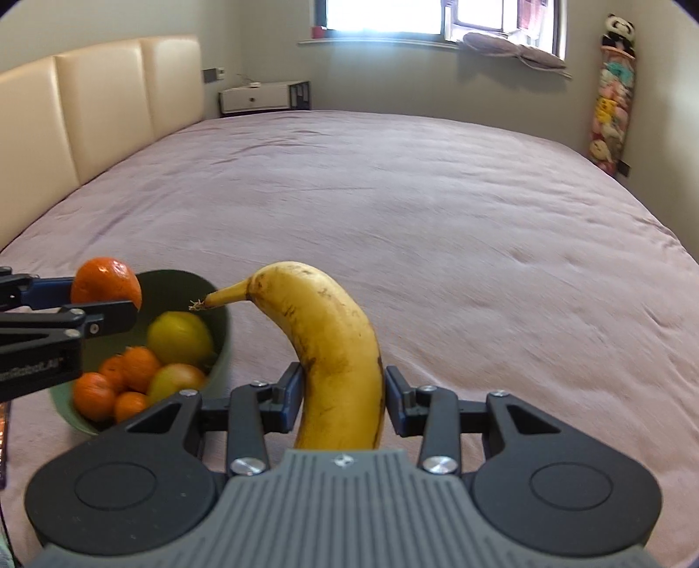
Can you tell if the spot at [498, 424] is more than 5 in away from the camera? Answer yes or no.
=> no
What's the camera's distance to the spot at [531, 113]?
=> around 67.8 in
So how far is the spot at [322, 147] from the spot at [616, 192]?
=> around 38.3 in
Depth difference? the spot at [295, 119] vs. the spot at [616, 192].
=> around 19.6 in
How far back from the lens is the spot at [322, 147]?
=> around 35.1 in
